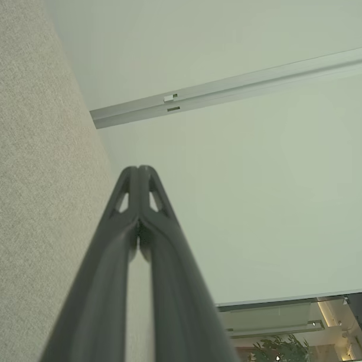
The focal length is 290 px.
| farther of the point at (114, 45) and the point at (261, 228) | The point at (261, 228). |
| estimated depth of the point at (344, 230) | 1.13 m. |
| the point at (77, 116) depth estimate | 0.38 m. |
